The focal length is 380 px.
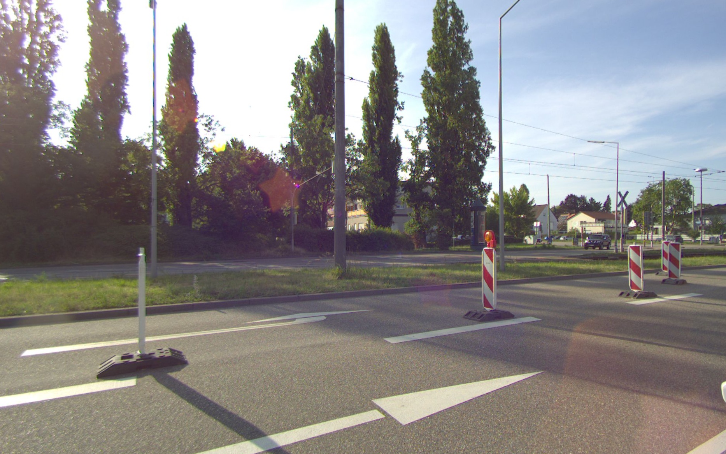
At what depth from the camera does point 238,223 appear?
1061 inches

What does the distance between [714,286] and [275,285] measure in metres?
11.4

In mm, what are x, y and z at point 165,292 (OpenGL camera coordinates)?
(-3841, -1222, -7529)

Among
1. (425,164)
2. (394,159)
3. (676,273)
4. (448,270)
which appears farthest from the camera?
(394,159)

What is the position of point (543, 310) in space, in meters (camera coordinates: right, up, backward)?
(3.31, -1.47, -6.96)

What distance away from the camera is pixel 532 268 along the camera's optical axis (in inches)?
497

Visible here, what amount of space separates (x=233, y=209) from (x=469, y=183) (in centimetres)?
2856

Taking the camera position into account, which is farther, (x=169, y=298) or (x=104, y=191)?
(x=104, y=191)

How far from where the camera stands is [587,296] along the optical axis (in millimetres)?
8661

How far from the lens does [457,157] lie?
150 ft

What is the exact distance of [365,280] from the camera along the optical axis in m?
9.62

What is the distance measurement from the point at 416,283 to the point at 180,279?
6109mm

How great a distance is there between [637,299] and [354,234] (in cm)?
2504

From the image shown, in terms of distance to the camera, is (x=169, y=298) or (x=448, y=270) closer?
(x=169, y=298)

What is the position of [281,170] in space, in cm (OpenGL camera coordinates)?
(-645, 429, -3035)

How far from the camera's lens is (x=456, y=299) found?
26.0 ft

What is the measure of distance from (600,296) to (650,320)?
2544mm

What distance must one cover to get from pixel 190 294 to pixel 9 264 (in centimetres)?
1749

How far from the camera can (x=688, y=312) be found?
6.95 metres

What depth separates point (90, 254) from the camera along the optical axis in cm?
2211

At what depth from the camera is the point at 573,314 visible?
6.77 metres

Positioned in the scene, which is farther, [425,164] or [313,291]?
[425,164]

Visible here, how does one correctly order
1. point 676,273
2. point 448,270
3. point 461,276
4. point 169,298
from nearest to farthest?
point 169,298 < point 461,276 < point 448,270 < point 676,273
